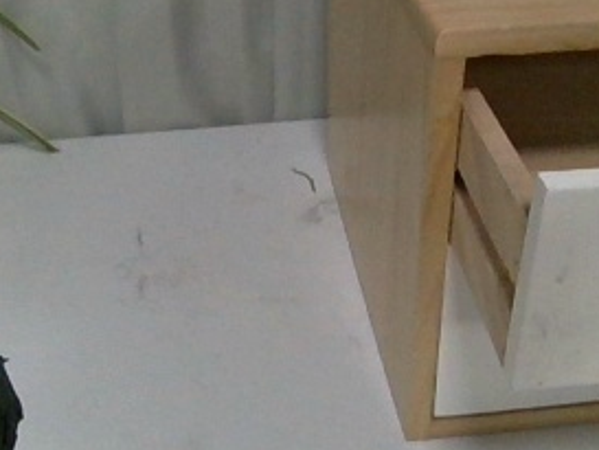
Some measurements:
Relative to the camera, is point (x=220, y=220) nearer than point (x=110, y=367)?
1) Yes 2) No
2
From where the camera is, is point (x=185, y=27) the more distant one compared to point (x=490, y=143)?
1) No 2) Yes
2
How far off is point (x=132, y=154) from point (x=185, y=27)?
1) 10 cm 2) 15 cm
1
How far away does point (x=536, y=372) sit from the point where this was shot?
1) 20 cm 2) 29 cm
2
